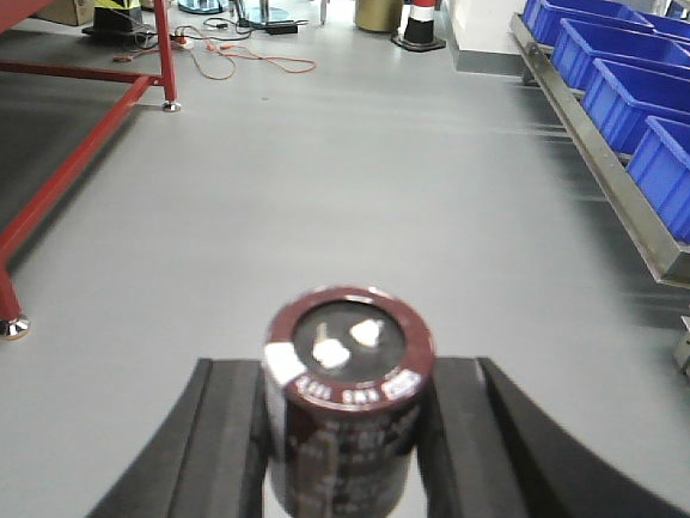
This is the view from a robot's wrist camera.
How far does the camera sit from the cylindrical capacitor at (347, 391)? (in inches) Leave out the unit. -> 4.1
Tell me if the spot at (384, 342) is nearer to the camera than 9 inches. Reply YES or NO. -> YES
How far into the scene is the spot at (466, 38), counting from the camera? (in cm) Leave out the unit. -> 274.7
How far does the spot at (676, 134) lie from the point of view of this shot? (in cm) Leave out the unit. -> 153.4
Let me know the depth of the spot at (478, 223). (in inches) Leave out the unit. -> 78.2
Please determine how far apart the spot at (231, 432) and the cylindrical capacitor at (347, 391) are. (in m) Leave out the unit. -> 0.021
